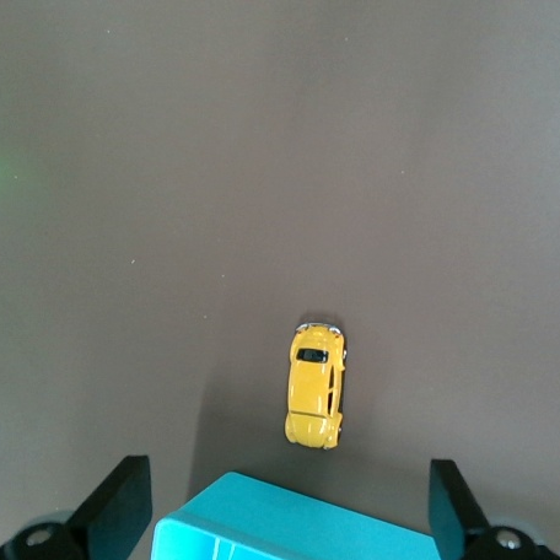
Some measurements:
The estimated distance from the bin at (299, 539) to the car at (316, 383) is 4.6 inches.
